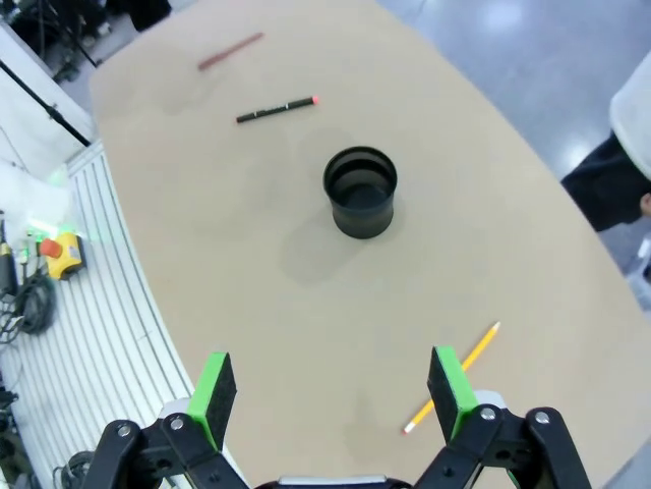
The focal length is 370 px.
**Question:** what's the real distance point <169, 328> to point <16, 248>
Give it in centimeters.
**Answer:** About 54.4 centimeters, straight-line.

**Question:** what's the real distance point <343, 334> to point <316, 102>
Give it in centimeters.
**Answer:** About 35.9 centimeters, straight-line.

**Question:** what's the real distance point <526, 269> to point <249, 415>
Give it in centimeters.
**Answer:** About 41.4 centimeters, straight-line.

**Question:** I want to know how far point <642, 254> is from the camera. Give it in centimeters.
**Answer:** Maybe 119.4 centimeters.

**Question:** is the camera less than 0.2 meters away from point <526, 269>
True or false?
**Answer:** false

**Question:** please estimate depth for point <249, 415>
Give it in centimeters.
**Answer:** The camera is 44.3 centimeters from point <249, 415>.

